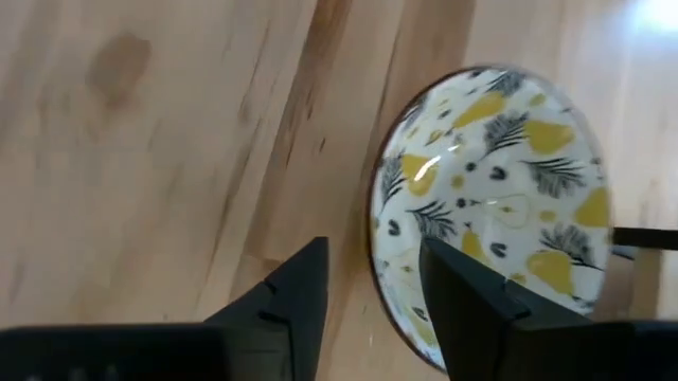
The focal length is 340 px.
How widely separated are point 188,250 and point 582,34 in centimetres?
28.8

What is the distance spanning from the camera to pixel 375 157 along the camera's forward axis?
0.574 ft

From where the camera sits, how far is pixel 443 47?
19.4cm

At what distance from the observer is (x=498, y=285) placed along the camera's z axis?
0.235ft

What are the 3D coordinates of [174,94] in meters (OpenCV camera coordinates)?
(-0.070, -0.040, 0.140)

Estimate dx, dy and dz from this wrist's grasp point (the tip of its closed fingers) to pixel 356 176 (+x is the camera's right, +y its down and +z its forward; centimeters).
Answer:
(-0.5, -2.6, 6.2)

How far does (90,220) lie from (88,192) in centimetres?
1.1

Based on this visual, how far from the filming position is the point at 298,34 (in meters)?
0.16

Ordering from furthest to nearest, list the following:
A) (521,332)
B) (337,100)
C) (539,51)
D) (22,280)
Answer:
(539,51) → (337,100) → (22,280) → (521,332)

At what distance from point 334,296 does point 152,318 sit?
77 mm

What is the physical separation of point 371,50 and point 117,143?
0.406 ft

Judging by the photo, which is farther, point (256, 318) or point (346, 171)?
point (346, 171)

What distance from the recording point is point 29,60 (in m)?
0.12

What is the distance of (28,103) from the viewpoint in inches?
4.80

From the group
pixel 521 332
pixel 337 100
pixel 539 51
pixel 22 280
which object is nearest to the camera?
pixel 521 332

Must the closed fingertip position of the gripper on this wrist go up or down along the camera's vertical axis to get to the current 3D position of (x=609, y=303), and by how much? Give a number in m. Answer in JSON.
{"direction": "down", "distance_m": 0.055}

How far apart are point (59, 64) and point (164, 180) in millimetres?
55

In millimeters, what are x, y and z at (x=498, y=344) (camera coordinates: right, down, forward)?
(27, 27, 61)

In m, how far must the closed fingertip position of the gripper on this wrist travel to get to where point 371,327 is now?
0.08

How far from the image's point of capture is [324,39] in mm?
166

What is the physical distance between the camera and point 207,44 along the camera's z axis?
146 mm

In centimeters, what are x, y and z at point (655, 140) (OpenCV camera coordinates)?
(24.7, -4.1, 27.0)

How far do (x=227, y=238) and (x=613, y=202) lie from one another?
269 millimetres

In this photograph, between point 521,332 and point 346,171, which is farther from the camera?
point 346,171

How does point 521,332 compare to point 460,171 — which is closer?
point 521,332

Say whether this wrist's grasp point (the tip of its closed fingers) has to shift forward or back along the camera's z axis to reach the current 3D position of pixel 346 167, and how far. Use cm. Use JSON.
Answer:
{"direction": "forward", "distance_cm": 6.0}

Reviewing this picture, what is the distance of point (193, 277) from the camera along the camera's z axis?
0.14 meters
